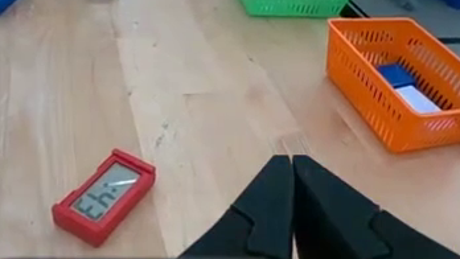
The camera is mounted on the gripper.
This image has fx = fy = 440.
Input: To push the orange tray at <370, 42> off the farther of the photo's left and right edges, which side of it do I poke, right or left?
[A] right [B] left
Output: [A]
Input: Suppose the image is cut down the middle and the two halves trade places. Would the red timer then sit in the left-hand half?
[A] no [B] yes
Output: [A]
